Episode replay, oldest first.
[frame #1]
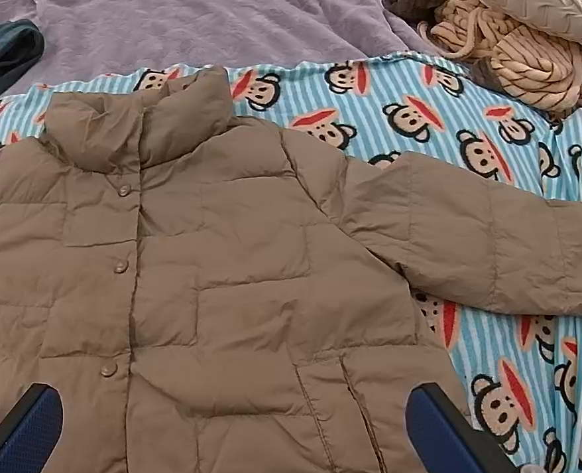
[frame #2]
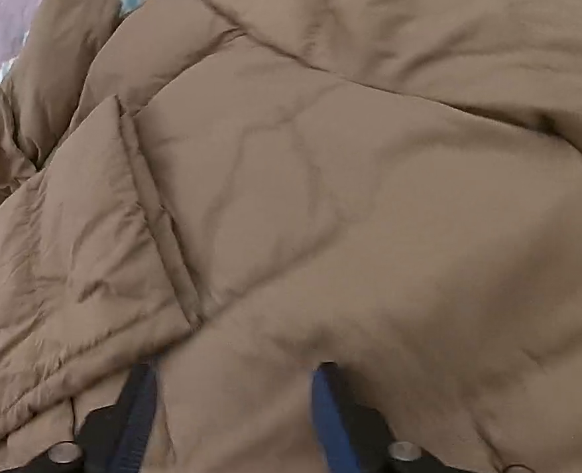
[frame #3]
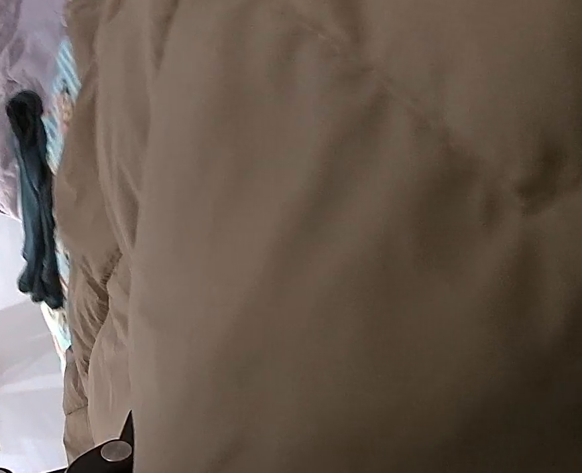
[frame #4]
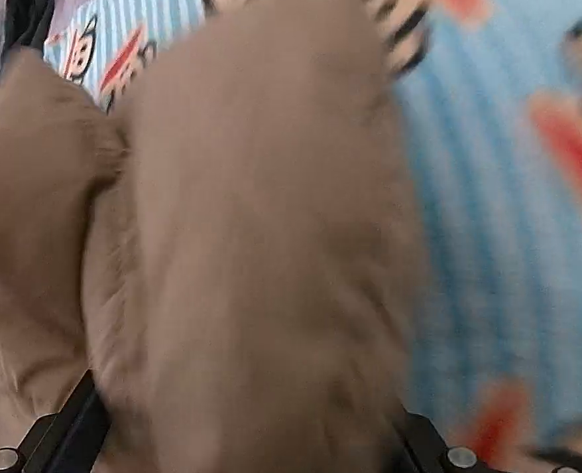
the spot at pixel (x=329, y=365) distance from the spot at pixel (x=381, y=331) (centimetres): 1.7
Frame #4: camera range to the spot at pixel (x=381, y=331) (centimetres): 10.3
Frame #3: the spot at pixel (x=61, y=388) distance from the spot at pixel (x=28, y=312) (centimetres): 40.2
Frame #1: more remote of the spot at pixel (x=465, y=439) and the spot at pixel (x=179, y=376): spot at pixel (x=179, y=376)
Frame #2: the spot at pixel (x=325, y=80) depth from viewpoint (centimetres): 15.7
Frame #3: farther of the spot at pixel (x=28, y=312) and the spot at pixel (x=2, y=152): spot at pixel (x=28, y=312)
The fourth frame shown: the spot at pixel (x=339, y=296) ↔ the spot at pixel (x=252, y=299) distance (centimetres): 2.2
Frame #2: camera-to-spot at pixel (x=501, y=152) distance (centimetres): 11.8
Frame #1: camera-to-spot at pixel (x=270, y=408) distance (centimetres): 28.1
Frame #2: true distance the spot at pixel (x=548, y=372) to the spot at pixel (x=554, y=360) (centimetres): 0.4
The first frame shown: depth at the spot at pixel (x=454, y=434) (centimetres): 8.2
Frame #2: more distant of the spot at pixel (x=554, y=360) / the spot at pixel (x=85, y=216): spot at pixel (x=85, y=216)
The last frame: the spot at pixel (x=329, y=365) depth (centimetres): 9.7
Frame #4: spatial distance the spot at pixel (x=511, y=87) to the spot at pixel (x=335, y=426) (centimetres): 12.7
